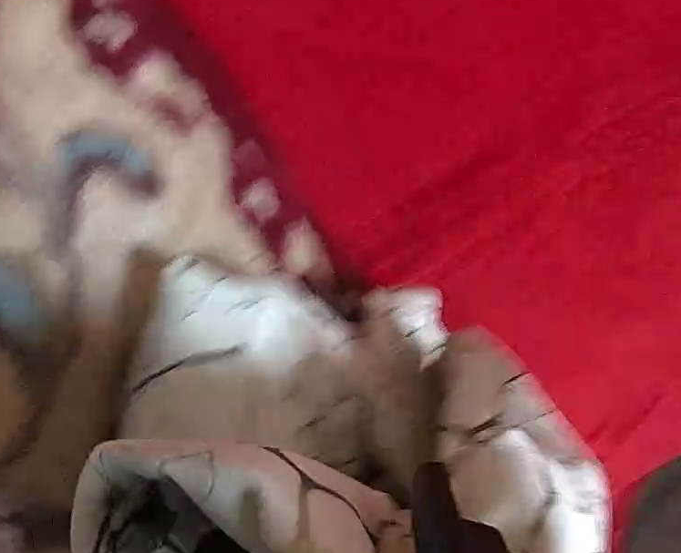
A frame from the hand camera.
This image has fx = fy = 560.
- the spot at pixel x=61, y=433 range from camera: 13.3 centimetres.
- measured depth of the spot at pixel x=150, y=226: 17.9 centimetres.
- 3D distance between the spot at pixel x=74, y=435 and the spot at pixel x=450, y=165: 30.8 centimetres.
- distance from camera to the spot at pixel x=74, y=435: 13.6 centimetres.
